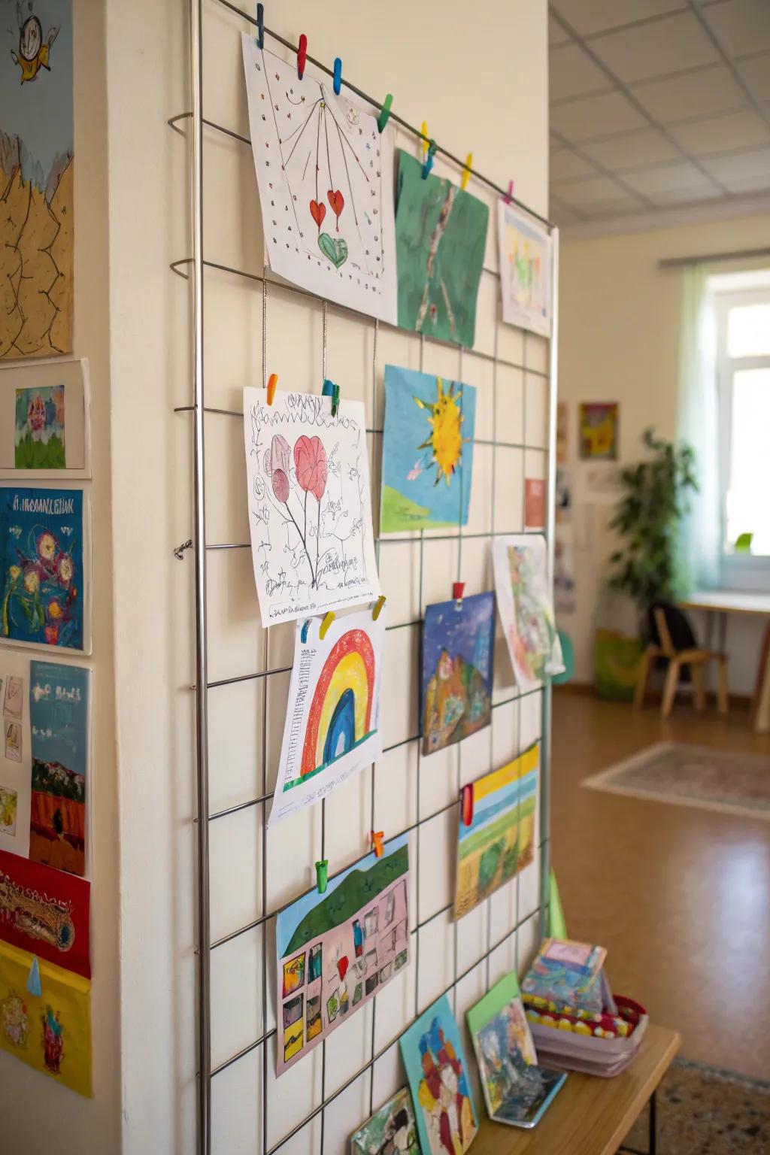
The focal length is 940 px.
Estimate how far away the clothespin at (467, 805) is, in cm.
155.3
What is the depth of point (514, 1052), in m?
1.578
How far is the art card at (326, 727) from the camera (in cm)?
116.6
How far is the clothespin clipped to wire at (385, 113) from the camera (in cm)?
122.7
